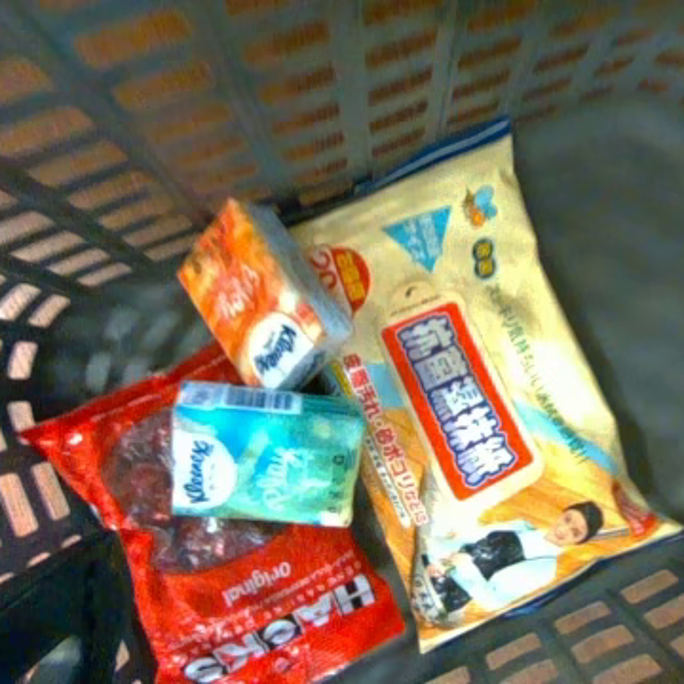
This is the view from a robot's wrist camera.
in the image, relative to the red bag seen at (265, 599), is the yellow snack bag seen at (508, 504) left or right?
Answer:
right
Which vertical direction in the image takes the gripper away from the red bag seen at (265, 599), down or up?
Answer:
up
